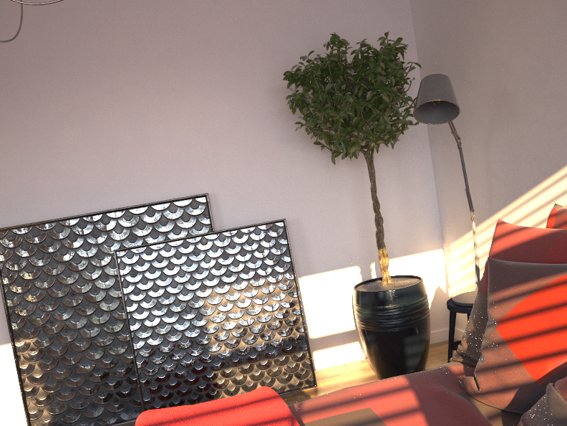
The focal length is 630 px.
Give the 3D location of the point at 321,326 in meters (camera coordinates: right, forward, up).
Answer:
(0.25, 4.07, -0.73)

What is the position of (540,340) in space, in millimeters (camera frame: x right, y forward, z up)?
(757, 1867, -374)

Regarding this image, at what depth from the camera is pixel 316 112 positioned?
11.1ft

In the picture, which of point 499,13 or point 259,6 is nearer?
point 499,13

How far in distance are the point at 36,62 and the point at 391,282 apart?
242 centimetres

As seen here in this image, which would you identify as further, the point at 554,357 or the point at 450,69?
the point at 450,69

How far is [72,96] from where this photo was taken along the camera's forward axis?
3.68 m

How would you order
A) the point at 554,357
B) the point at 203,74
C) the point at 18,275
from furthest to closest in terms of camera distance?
the point at 203,74
the point at 18,275
the point at 554,357

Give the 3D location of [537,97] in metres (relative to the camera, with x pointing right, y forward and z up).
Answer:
(1.19, 3.02, 0.54)

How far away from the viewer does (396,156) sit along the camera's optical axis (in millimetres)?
4138

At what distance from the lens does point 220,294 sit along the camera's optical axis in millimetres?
3711

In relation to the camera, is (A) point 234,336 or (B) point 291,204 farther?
(B) point 291,204

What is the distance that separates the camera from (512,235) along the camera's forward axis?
242 centimetres

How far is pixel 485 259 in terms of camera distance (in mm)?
3725

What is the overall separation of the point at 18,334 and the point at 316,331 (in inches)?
70.5

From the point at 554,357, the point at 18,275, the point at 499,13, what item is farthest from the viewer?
the point at 18,275

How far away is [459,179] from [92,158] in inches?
86.6

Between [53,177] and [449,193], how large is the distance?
2.42m

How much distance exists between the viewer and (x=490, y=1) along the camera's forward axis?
326cm

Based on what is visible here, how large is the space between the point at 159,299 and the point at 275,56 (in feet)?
5.36

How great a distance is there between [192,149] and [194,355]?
1.23 m

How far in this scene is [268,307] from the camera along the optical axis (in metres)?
3.76

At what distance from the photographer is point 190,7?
3.81 meters
